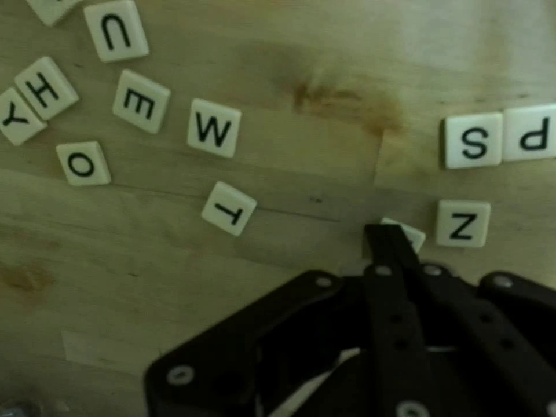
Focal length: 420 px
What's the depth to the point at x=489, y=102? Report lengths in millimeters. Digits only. 143
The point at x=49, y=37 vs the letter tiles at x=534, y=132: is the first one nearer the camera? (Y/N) N.
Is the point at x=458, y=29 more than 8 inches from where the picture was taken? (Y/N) N.
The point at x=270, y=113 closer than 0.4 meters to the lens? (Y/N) Y.
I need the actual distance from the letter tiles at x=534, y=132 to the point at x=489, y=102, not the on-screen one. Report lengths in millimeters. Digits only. 19
